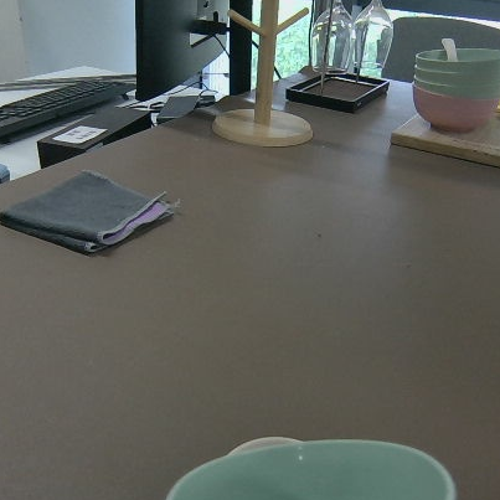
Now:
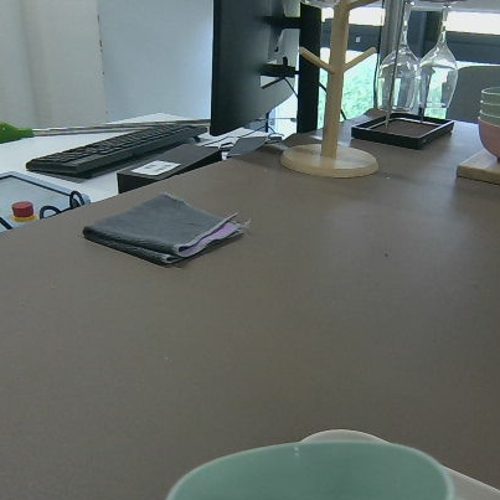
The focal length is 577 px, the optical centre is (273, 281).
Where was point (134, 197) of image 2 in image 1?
[54, 175]
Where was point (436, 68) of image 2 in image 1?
[370, 26]
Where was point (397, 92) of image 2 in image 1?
[332, 51]
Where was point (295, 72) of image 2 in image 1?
[227, 29]
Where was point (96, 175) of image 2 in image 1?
[15, 140]
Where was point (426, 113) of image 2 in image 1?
[361, 73]
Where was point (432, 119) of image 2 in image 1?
[367, 79]
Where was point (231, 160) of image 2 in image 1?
[160, 127]
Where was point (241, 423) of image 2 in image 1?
[170, 436]
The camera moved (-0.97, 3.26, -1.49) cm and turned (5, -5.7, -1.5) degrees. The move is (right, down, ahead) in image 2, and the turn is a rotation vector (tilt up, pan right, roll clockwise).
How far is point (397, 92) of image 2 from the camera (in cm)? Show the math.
Match in image 1: (332, 51)
Lens distortion: small
With the camera's turn undone = (332, 51) rotated by (-5, 5.7, 1.5) degrees = (393, 107)
Disparity in y = 107 − 92 = 15 px
Pixels from centre = 107 − 281 = -174 px
Depth = (focal length × move down − pixels from centre × move ahead) ÷ disparity = (577 × 3.26 − (-174) × (-1.49)) ÷ 15 = (1881.02 − 259.26) ÷ 15 = 1621.76 ÷ 15 = 108.1 cm
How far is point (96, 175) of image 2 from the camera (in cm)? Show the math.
Match in image 1: (15, 140)
Lens distortion: small
With the camera's turn undone = (15, 140) rotated by (-5, 5.7, 1.5) degrees = (88, 191)
Disparity in y = 191 − 175 = 16 px
Pixels from centre = 191 − 281 = -90 px
Depth = (focal length × move down − pixels from centre × move ahead) ÷ disparity = (577 × 3.26 − (-90) × (-1.49)) ÷ 16 = (1881.02 − 134.1) ÷ 16 = 1746.92 ÷ 16 = 109.2 cm
